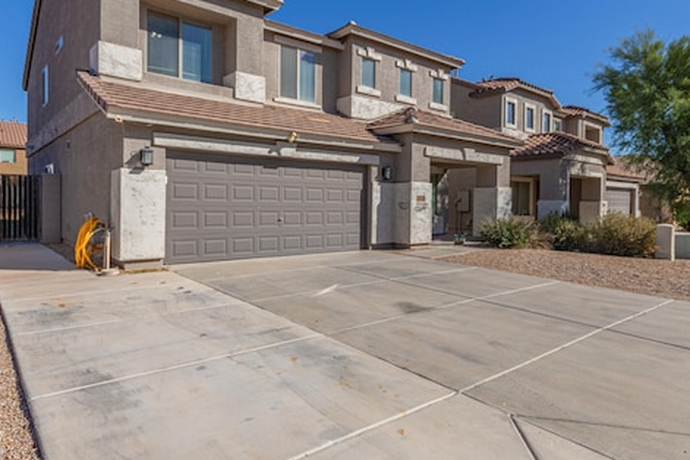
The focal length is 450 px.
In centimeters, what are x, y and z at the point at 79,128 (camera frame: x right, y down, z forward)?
(-709, -277, 1263)

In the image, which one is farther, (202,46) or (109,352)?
(202,46)

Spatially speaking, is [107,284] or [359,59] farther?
[359,59]

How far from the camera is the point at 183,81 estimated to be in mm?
12059

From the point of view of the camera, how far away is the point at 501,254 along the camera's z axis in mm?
12581

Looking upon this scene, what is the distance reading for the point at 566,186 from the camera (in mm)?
17682

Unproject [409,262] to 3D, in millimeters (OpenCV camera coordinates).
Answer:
(1621, 799, 11238)

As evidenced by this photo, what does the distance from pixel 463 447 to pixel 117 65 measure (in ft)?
36.9

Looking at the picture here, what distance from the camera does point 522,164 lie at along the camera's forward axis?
1913 centimetres

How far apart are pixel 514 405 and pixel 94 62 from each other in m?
11.6

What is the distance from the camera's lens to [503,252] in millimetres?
12905

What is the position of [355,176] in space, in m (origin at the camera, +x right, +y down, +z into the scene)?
(0.33, -1.61, 13.48)

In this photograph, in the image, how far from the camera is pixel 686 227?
19.1 m

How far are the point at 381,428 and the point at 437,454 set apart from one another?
0.48 meters

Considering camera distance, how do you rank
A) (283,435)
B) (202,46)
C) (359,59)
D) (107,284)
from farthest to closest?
(359,59), (202,46), (107,284), (283,435)

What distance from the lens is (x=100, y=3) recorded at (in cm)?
1062

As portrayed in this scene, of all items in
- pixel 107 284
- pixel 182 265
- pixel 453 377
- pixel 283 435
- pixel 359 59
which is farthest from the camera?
pixel 359 59

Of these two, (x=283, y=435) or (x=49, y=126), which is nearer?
(x=283, y=435)

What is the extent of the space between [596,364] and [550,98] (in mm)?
22175

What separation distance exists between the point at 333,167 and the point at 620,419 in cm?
1036

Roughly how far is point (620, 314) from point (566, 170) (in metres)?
13.0

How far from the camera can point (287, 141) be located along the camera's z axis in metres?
11.7

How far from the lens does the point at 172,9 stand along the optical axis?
1194cm
